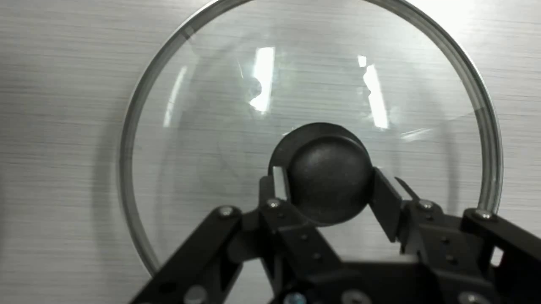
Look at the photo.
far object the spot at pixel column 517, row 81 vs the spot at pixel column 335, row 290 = spot at pixel column 517, row 81
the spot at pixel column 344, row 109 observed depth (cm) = 26
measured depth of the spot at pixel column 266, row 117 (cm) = 26
